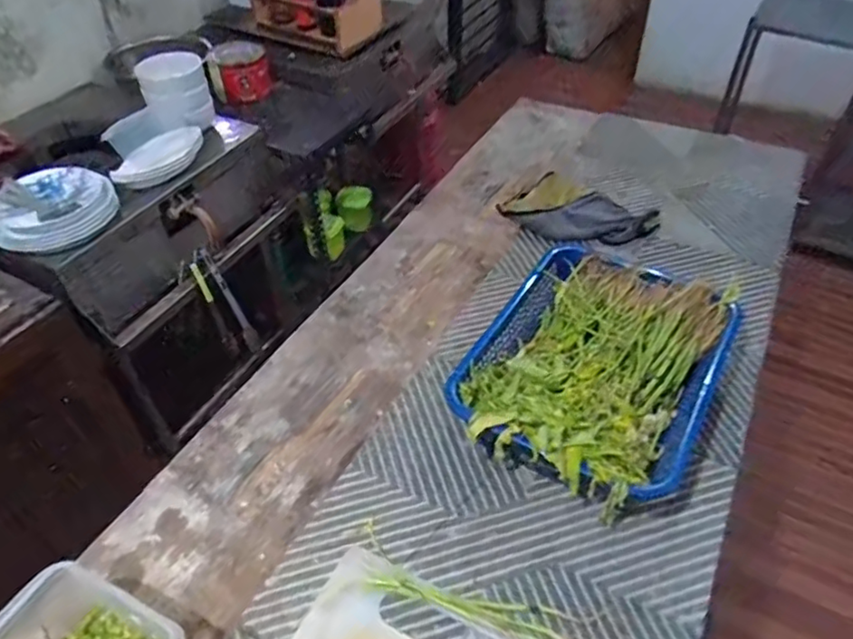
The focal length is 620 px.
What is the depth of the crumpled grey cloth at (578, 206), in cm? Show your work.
Edge pixels: (497, 205), (660, 218)
Real size ~ 26.8 cm
Size in the image = sqrt((660 - 497)**2 + (218 - 205)**2) = 164 px
Depth = focal length * real size / size in the image = 620 * 26.8 / 164 = 101.3 cm
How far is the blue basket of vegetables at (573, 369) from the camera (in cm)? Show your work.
Edge pixels: (695, 282), (605, 523)
Real size ~ 31.0 cm
Size in the image = sqrt((695 - 605)**2 + (523 - 282)**2) = 257 px
Depth = focal length * real size / size in the image = 620 * 31.0 / 257 = 74.8 cm
